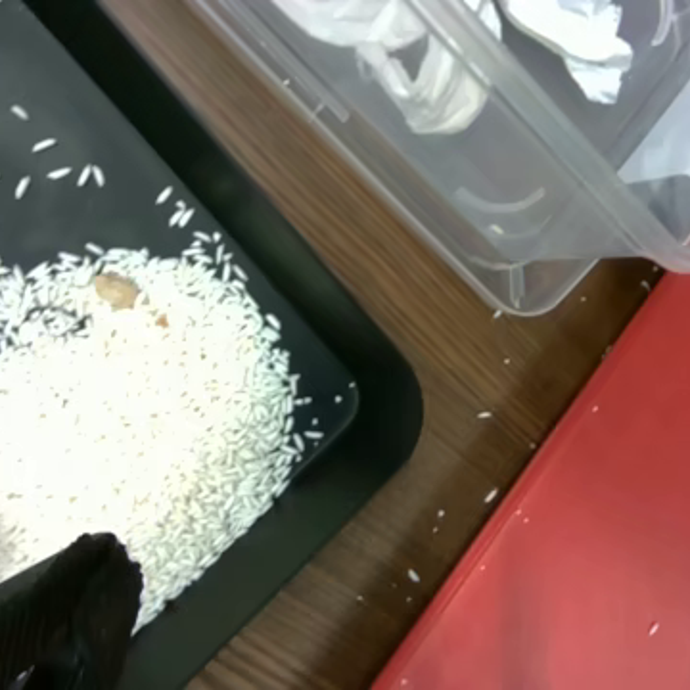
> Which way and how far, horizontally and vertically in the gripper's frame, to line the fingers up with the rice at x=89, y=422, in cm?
left 11, then down 4
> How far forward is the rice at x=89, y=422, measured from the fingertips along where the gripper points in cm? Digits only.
9
